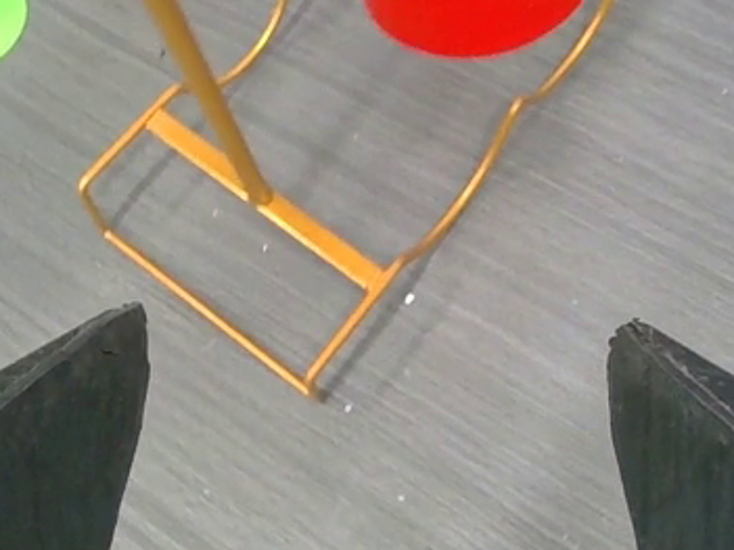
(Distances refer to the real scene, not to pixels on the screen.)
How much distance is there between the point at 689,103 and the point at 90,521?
0.429 m

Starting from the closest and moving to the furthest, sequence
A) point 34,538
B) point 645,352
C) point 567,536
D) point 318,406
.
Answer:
point 34,538 → point 645,352 → point 567,536 → point 318,406

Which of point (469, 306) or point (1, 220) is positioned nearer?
point (469, 306)

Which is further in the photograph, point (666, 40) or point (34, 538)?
point (666, 40)

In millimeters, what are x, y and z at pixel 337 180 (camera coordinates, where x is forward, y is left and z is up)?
(484, 15, 51)

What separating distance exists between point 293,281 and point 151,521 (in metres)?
0.135

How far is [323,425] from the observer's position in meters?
0.444

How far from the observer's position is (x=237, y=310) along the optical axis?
1.530 feet

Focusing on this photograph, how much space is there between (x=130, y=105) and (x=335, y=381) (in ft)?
0.653

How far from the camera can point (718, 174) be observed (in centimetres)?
46.4

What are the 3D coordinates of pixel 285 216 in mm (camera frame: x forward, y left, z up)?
(427, 38, 28)

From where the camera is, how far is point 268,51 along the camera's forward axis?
513 mm

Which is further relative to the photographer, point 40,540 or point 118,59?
point 118,59

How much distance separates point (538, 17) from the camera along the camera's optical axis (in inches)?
11.15

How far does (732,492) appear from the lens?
0.096 meters

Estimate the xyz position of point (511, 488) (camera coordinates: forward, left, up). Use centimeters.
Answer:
(42.6, -6.8, -9.9)

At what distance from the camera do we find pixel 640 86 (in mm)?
484

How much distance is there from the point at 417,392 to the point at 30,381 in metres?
0.345

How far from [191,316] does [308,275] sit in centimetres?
6.4

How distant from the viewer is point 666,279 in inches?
17.71

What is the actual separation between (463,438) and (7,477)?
352 mm

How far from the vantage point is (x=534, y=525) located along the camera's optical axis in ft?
1.378

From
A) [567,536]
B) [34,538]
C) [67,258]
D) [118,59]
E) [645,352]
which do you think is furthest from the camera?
[118,59]
